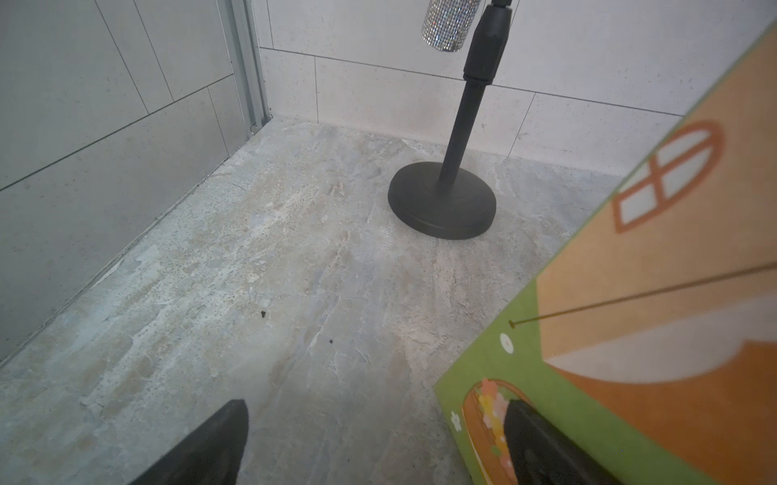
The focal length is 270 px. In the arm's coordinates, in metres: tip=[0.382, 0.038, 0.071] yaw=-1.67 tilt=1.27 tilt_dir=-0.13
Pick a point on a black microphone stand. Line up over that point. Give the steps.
Black microphone stand: at (441, 199)
Going straight down, the gripper lands at: (368, 451)
Gap right in the image ≈ 0.068 m
Gap up in the image ≈ 0.197 m
Image right, in the arm's axes = (cos(yaw), sin(yaw)) = (cos(-1.67), sin(-1.67)) = (-0.099, -0.995)
Image up, in the arm's axes = (-sin(yaw), cos(yaw)) = (0.995, -0.099)
Move = gap right * image right + gap up * image up = 0.068 * (-0.099, -0.995) + 0.197 * (0.995, -0.099) = (0.189, -0.087) m
Goal = tip + move = (0.382, 0.038) + (0.189, -0.087) = (0.571, -0.049) m
Length of the move = sqrt(0.189^2 + (-0.087)^2) = 0.208 m
Lined up before moving (within 0.02 m)? 0.208 >= 0.02, so no
